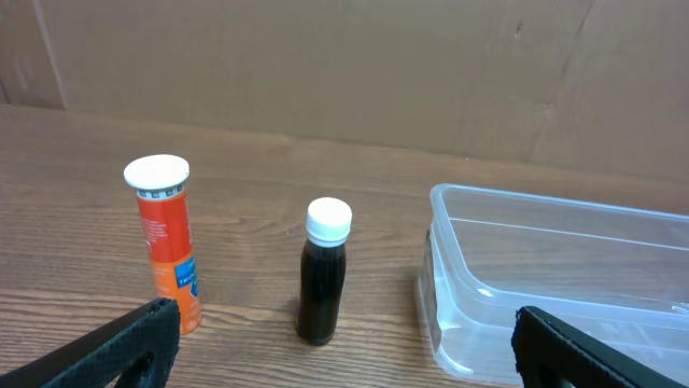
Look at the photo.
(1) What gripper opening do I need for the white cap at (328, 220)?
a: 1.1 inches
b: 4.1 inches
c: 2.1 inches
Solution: a
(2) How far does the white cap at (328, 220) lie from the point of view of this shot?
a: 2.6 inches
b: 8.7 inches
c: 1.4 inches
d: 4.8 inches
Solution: b
